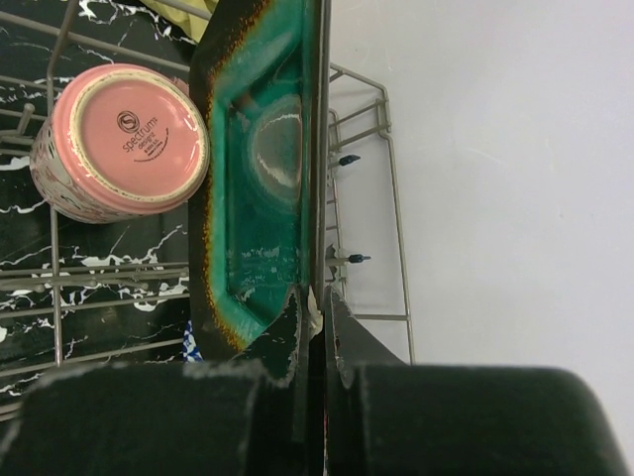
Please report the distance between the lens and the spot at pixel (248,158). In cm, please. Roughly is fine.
20
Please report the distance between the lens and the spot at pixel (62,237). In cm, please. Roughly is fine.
32
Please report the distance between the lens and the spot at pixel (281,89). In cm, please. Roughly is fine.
16
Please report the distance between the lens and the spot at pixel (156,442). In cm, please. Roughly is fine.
3
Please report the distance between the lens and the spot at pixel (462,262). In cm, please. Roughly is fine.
34
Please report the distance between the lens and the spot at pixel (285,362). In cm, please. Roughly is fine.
8
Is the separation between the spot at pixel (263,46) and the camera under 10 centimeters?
No
